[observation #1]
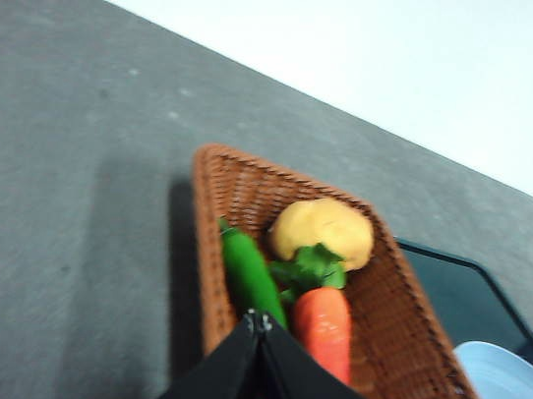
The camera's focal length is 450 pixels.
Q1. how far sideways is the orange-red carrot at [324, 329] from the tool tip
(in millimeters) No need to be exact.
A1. right: 44 mm

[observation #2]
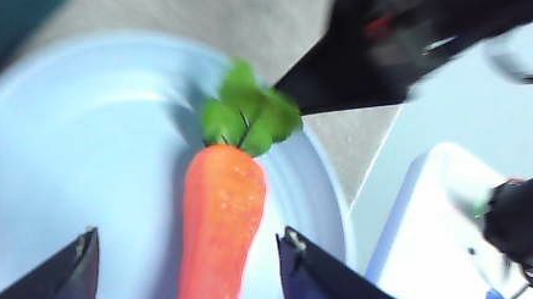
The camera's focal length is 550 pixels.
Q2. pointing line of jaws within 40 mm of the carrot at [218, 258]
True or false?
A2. false

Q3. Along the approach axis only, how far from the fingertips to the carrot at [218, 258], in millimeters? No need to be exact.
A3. 131 mm

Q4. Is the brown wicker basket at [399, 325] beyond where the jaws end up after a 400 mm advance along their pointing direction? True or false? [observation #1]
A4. false

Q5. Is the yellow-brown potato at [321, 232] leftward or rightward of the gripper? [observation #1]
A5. right

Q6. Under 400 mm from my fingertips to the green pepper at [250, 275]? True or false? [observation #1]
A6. true

